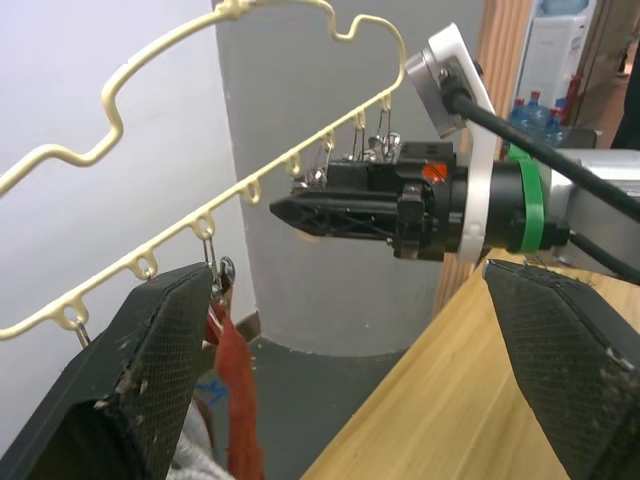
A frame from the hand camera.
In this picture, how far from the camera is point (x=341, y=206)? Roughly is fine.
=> roughly 200 mm
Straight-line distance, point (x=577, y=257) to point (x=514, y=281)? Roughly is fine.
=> roughly 131 mm
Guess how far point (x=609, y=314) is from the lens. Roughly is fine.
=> roughly 69 mm
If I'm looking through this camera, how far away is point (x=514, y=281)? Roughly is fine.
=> roughly 91 mm
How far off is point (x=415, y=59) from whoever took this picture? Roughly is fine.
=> roughly 174 mm
